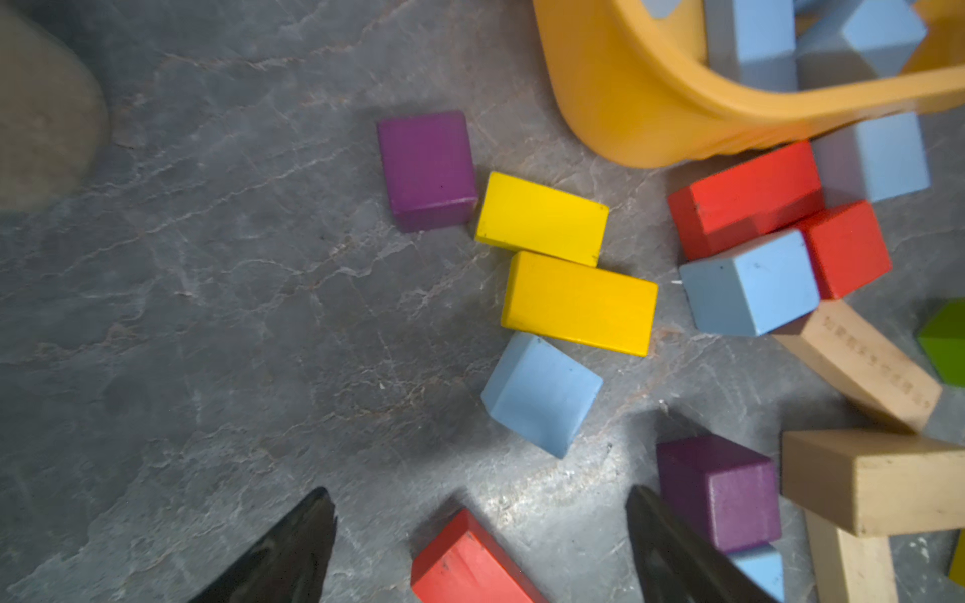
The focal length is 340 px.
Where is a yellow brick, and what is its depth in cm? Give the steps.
Pixel: (534, 218)
Endpoints: (535, 251), (551, 188)
Size in the image = √((551 − 535)² + (251 − 188)²) = 65 px
Physical size ≈ 2.4 cm
Depth = focal length × physical size ÷ size in the image = 340 × 2.4 ÷ 65 = 12.6 cm
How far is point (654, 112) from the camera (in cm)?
10.0
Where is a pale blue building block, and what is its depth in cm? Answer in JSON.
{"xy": [749, 26], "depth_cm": 13.8}
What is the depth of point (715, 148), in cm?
12.7
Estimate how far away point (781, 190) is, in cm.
14.3
